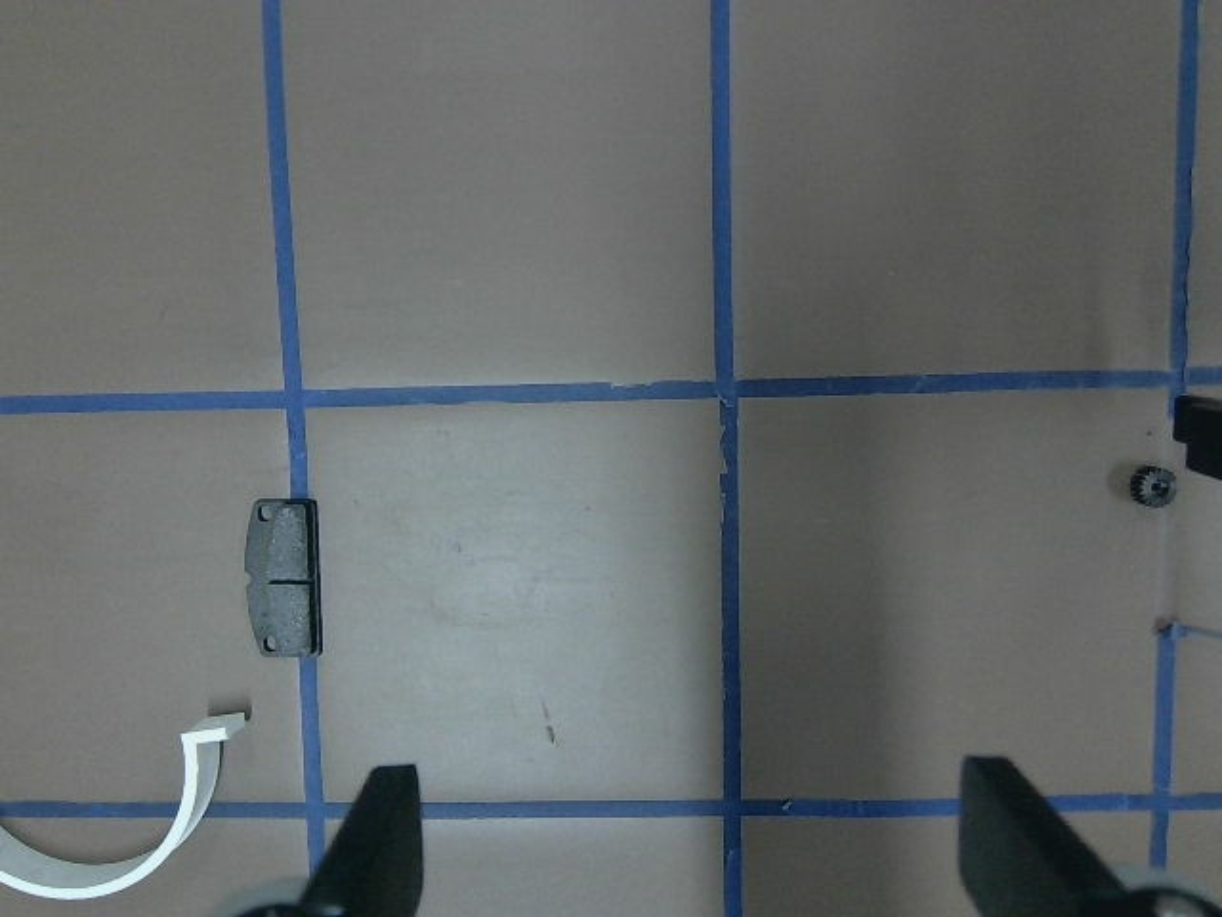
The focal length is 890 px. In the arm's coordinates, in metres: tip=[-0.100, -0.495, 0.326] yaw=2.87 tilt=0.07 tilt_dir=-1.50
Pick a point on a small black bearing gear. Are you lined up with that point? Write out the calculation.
Small black bearing gear: pixel (1152, 486)
Where the gripper would land: (658, 538)
Error right in the picture ≈ 0.268 m
Error up in the picture ≈ 0.024 m
Picture right, in the arm's axes = (cos(yaw), sin(yaw)) = (cos(2.87), sin(2.87)) = (-0.963, 0.268)
Picture up, in the arm's axes = (-sin(yaw), cos(yaw)) = (-0.268, -0.963)
Move = error right × picture right + error up × picture up = 0.268 × (-0.963, 0.268) + 0.024 × (-0.268, -0.963) = (-0.265, 0.049) m
Target = tip + move = (-0.100, -0.495) + (-0.265, 0.049) = (-0.365, -0.446) m
Distance to move = √((-0.265)² + 0.049²) = 0.269 m
Lined up (within 0.02 m)? 0.269 ≥ 0.02, so no
